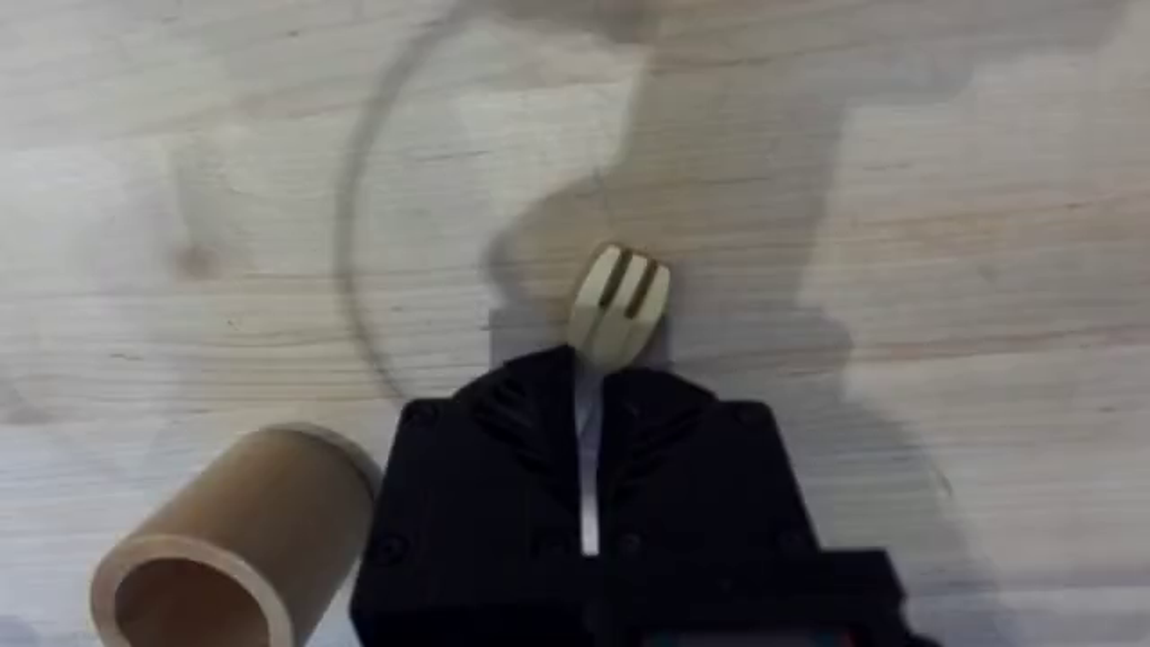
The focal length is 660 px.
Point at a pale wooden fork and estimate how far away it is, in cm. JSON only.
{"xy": [620, 302], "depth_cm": 20.5}
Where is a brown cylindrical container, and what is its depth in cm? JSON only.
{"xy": [234, 540], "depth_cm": 17.5}
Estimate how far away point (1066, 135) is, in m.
0.176
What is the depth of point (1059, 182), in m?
0.180
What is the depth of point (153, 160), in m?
0.196
